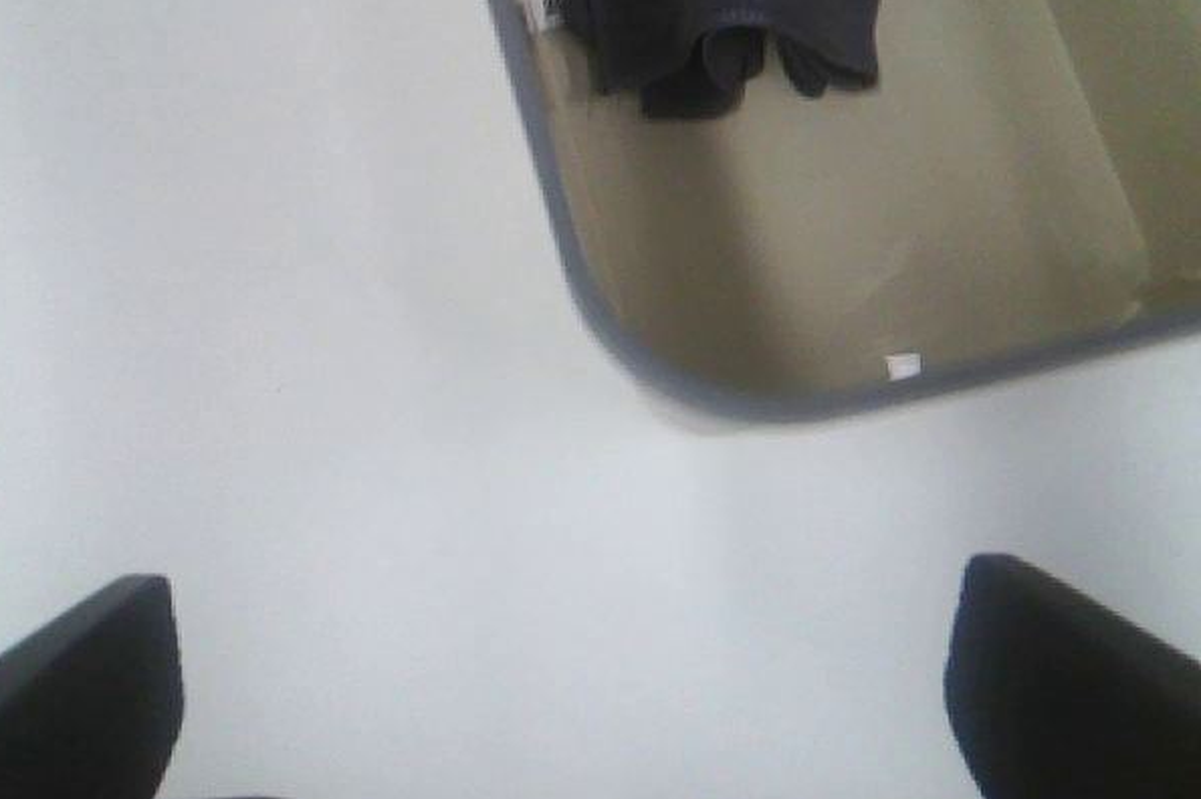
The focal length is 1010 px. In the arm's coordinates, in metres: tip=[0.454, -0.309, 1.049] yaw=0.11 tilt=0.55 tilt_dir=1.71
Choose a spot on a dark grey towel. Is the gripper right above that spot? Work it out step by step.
Dark grey towel: at (727, 11)
Spot straight below the gripper: (551, 590)
Offset right in the image: about 0.066 m
Offset up in the image: about 0.218 m
Image right, in the arm's axes = (cos(yaw), sin(yaw)) = (cos(0.11), sin(0.11)) = (0.994, 0.110)
Image up, in the arm's axes = (-sin(yaw), cos(yaw)) = (-0.110, 0.994)
Move = offset right * image right + offset up * image up = 0.066 * (0.994, 0.110) + 0.218 * (-0.110, 0.994) = (0.042, 0.224) m
Target = tip + move = (0.454, -0.309) + (0.042, 0.224) = (0.496, -0.085) m
Length of the move = sqrt(0.042^2 + 0.224^2) = 0.228 m
Lined up (within 0.02 m)? 0.228 >= 0.02, so no
